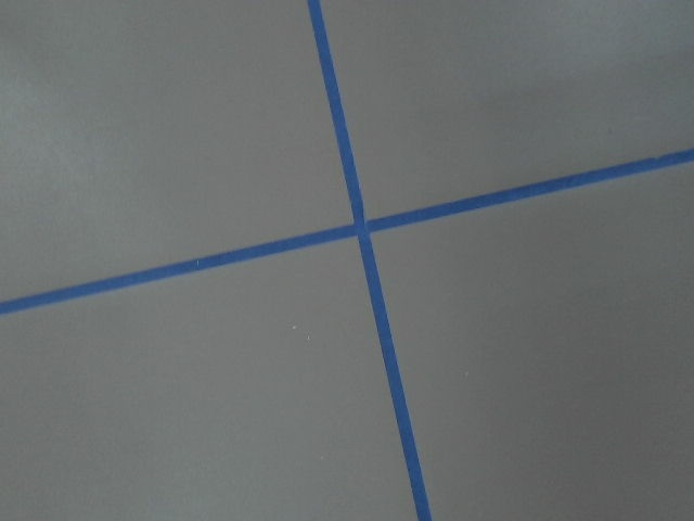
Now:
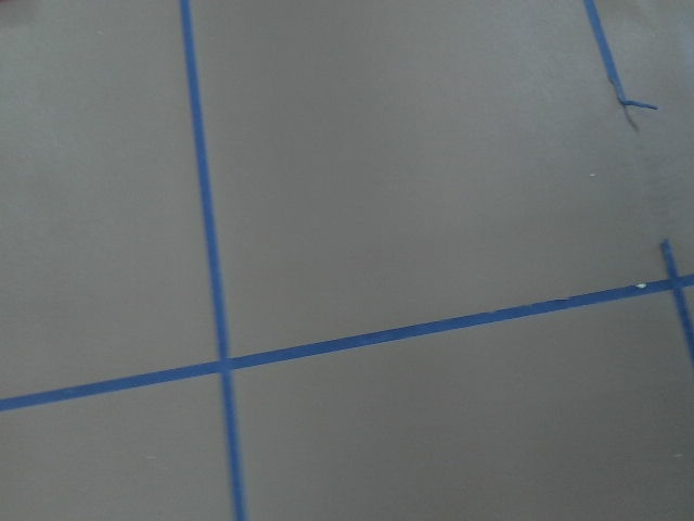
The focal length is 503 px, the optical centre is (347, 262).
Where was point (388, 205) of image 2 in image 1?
[532, 44]
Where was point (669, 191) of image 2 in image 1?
out of view
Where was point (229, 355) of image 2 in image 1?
[365, 217]
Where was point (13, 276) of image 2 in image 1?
[124, 144]
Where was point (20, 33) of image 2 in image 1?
out of view
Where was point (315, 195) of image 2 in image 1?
[447, 38]
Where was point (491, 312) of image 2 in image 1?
[653, 158]
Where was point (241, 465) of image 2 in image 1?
[386, 330]
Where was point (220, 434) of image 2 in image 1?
[362, 300]
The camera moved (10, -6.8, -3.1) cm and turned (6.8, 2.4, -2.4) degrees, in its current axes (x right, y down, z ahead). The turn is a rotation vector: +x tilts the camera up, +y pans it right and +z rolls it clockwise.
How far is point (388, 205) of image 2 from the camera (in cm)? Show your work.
Match in image 1: (532, 44)
Lens distortion: small
Corrected for the turn = (532, 44) rotated by (-6.8, -2.4, 2.4) degrees = (509, 121)
Parallax in x = 509 − 388 = 121 px
Pixels from centre = 509 − 347 = 162 px
Depth = (focal length × move right − pixels from centre × move ahead) / parallax = (503 × 10 − 162 × (-3.1)) / 121 = (5030 − (-502.2)) / 121 = 5532.2 / 121 = 45.7 cm
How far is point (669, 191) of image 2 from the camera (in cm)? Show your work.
Match in image 1: out of view, so can't triangulate
Depth by eye ≈ 46.4 cm
